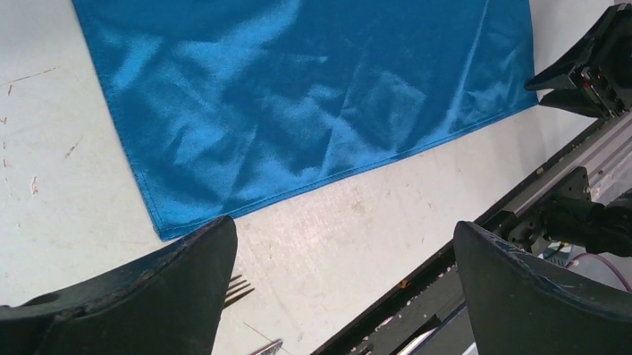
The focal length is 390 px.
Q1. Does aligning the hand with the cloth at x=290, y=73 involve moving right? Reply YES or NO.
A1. NO.

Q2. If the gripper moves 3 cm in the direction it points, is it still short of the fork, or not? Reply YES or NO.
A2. YES.

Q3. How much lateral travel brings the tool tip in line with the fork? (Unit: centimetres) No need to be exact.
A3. 9 left

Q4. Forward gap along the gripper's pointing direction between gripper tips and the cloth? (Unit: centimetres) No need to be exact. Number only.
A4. 20

